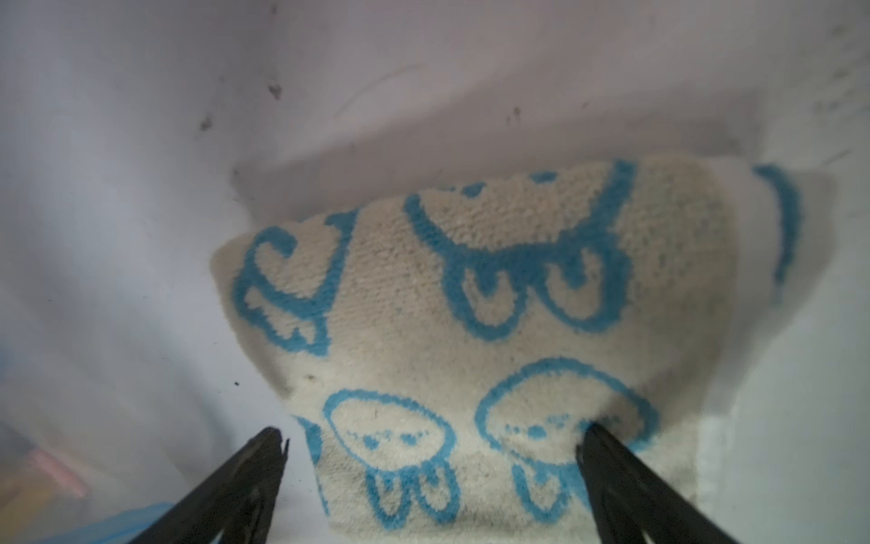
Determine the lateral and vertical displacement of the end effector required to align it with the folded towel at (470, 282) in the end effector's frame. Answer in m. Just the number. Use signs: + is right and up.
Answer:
[0.009, 0.050]
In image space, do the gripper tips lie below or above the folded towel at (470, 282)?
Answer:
below
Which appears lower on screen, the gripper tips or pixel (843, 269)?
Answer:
the gripper tips
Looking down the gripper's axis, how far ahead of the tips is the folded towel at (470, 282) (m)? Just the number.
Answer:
0.005
